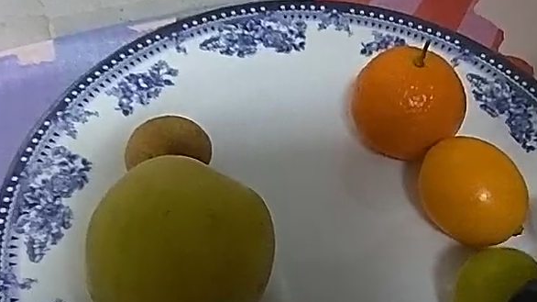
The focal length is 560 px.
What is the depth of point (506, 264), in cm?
14.5
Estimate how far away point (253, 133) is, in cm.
20.5
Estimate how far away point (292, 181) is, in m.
0.19
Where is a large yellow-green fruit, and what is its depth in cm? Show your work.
Location: (180, 241)
Opposite edges: (86, 250), (274, 244)
Apparent size = √((274 − 86)² + (250 − 244)²) = 188 px
Real size ≈ 4.7 cm
Distance = focal length × real size ÷ apparent size = 560 × 4.7 ÷ 188 = 14.0 cm
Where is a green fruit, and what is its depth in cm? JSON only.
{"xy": [491, 275], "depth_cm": 14.5}
